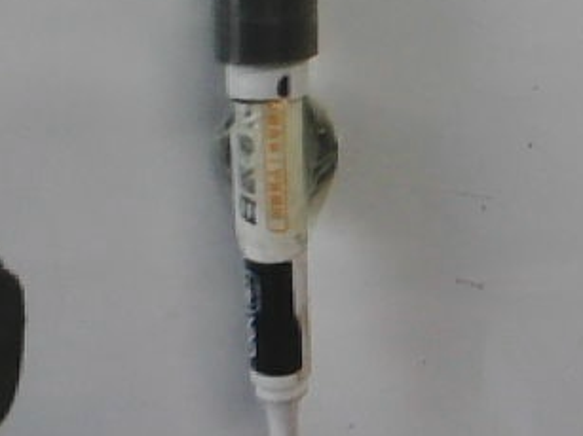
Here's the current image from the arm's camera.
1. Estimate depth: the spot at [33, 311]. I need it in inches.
11
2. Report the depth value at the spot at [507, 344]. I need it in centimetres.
26
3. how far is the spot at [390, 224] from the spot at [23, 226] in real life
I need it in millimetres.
102
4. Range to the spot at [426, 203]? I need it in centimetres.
25
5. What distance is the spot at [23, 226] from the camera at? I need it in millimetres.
269
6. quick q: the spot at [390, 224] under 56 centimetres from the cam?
yes
